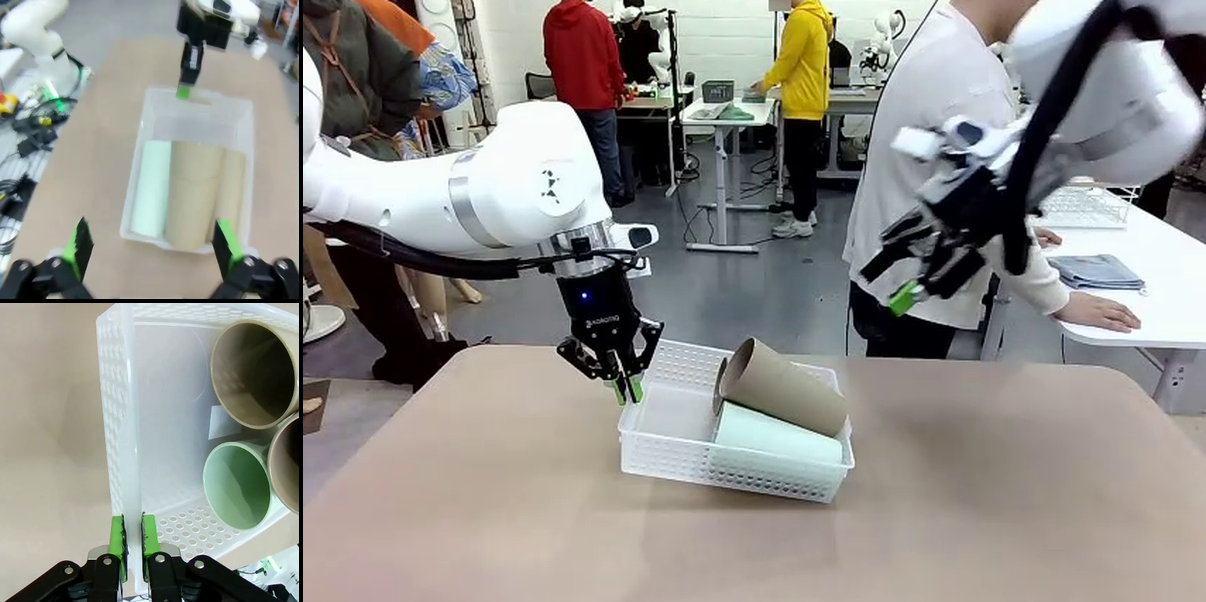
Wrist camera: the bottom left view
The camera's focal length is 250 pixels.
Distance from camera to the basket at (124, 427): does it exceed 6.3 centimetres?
yes
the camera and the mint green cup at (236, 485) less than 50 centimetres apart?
yes
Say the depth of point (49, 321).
18.1 centimetres
